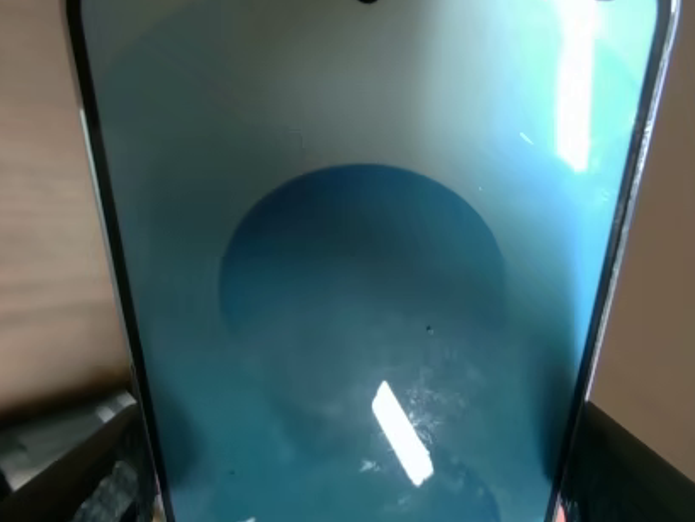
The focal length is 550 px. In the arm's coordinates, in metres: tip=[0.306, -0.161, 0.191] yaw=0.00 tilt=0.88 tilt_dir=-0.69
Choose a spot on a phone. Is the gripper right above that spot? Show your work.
Phone: pixel (369, 99)
Where the gripper would land: (352, 432)
Error right in the image ~ 0.020 m
Error up in the image ~ 0.051 m
Image right, in the arm's axes = (cos(yaw), sin(yaw)) = (cos(0.00), sin(0.00)) = (1.000, 0.000)
Image up, in the arm's axes = (-sin(yaw), cos(yaw)) = (0.000, 1.000)
Move = error right * image right + error up * image up = 0.020 * (1.000, 0.000) + 0.051 * (0.000, 1.000) = (0.020, 0.051) m
New position = tip + move = (0.306, -0.161) + (0.020, 0.051) = (0.326, -0.110) m
Length of the move = sqrt(0.020**2 + 0.051**2) = 0.055 m
Lined up (within 0.02 m)? 0.055 >= 0.02, so no
